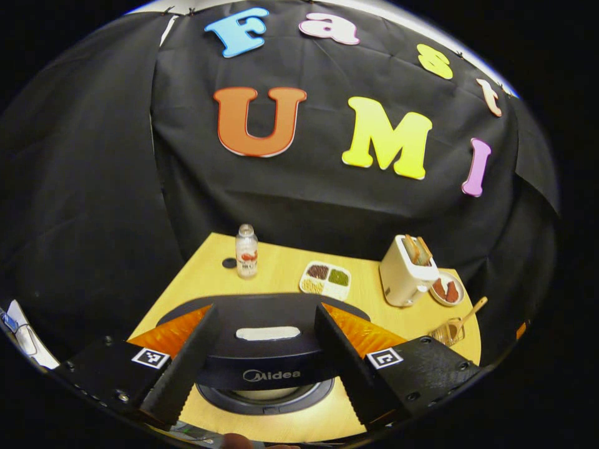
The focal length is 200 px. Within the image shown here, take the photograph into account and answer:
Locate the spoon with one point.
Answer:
[471,312]

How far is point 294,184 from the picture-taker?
2.230 feet

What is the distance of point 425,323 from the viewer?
0.451 metres

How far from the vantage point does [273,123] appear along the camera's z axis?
577mm

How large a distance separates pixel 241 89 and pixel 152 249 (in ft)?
2.650

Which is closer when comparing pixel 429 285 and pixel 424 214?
pixel 429 285

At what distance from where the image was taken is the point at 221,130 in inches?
22.64

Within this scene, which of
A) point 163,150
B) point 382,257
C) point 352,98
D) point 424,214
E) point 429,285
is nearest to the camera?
point 429,285

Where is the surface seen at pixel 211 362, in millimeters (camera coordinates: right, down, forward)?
(-55, 106, 94)

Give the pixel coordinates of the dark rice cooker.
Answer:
(271, 374)

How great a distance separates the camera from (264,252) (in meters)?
0.679

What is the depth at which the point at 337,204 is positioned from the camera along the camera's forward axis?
0.712m

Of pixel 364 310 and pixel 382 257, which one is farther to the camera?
pixel 382 257

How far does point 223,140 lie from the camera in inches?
23.47

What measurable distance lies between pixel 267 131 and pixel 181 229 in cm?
60.5

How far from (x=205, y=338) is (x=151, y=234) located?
2.603 ft

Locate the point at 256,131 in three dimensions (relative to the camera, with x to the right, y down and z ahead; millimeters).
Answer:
(-135, -355, 588)

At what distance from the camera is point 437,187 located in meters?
0.651

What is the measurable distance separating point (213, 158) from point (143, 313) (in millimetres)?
914
